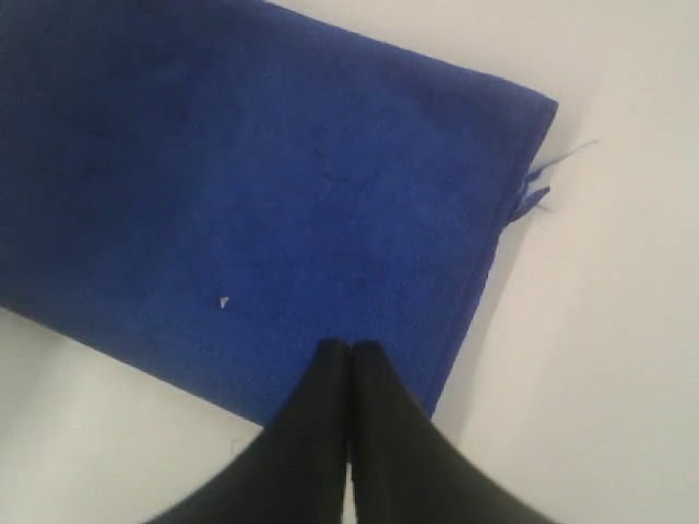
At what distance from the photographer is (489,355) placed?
0.23 meters

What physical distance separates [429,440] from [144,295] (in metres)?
0.19

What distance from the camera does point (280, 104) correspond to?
0.792 feet

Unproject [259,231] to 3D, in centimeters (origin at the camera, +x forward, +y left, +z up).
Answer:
(23.5, 3.9, 0.3)

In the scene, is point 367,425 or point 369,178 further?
point 369,178

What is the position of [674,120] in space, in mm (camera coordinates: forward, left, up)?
(233, -140, 51)

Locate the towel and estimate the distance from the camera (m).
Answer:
[272, 195], 0.236 m

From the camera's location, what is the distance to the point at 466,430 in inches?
8.88

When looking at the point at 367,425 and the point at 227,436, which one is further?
the point at 227,436

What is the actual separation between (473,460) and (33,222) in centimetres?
22.1

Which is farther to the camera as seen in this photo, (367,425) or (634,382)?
(634,382)

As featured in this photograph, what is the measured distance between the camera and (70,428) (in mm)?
247

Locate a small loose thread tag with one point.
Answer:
(537, 194)

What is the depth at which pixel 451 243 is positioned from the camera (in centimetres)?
22.3

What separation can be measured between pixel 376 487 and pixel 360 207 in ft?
0.55

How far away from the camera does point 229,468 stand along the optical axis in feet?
0.23

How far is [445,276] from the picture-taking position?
0.22 metres

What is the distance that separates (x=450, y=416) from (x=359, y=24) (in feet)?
0.60

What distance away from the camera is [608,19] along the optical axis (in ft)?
0.80
